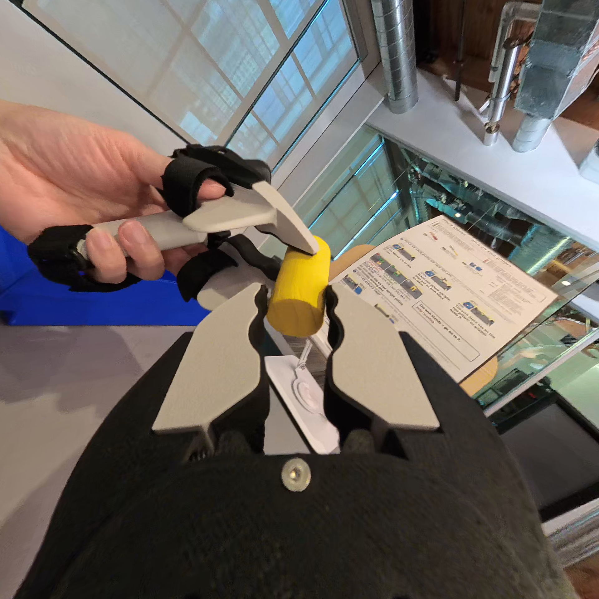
(1) Is point (446,298) or point (576,192) the nearer one?
Solution: point (446,298)
(2) Is point (301,119) or point (256,333) the nearer one?
Solution: point (256,333)
(3) Is point (598,208) or point (440,77) the nearer one?
Solution: point (598,208)
(4) depth of point (294,207)
Measure in m.
Solution: 3.35
(5) Roughly how far is point (440,77) from point (256,333) in the actual scene (m)?
Solution: 4.03
